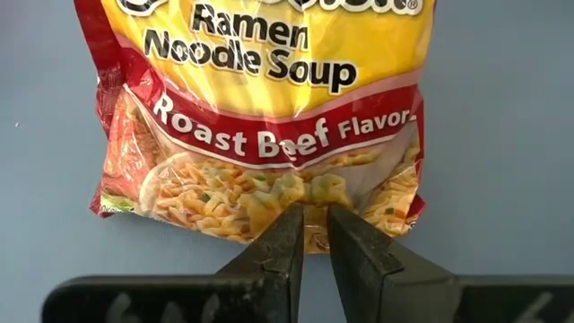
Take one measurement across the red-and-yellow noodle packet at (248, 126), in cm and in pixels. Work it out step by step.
Real size ≈ 12.3 cm
Edge pixels: (102, 126), (421, 126)
Size in the image = 421 − 102 = 319 px
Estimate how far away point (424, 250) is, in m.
0.112
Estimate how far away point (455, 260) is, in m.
0.110
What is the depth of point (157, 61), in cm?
9.0
